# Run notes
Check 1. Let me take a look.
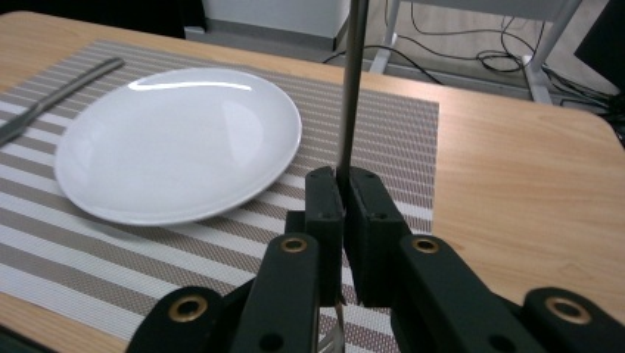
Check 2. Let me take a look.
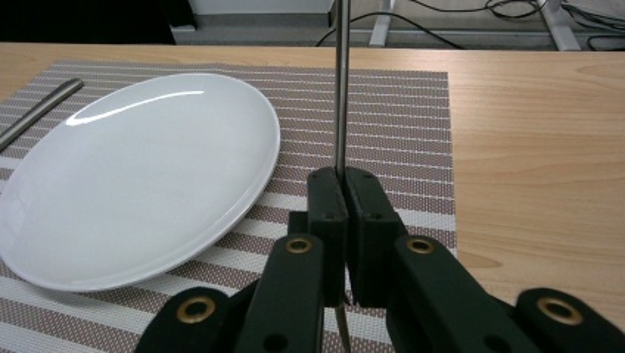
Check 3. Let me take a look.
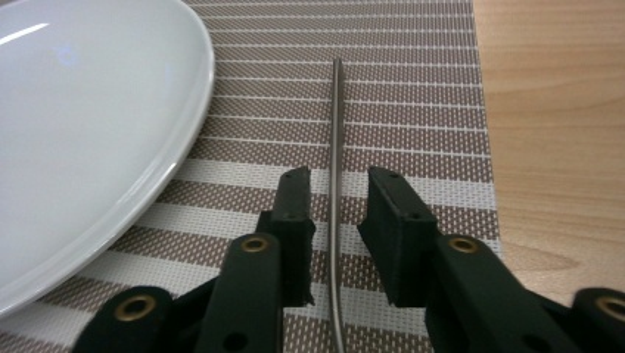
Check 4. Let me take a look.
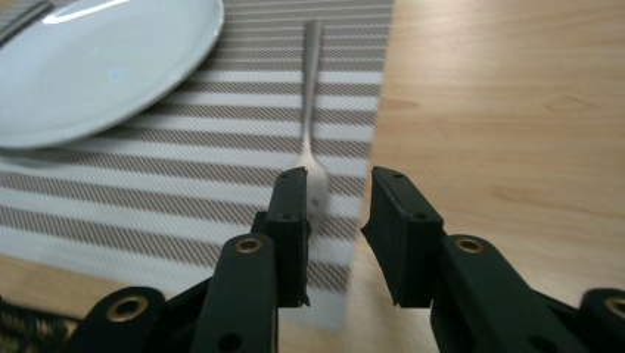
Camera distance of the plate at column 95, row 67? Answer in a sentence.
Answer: I'd say 10.0 in.
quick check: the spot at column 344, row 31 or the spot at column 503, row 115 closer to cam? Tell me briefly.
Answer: The spot at column 503, row 115, I think.
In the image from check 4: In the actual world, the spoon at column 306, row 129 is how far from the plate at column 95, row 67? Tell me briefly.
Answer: Best guess: 7.7 in.
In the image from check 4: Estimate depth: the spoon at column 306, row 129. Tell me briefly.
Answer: 7.2 in from the camera.
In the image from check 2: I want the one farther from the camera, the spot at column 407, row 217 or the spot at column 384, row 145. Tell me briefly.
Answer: Looks like the spot at column 384, row 145.
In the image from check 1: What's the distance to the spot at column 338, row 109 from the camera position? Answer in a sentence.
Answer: It's 13.1 in away.
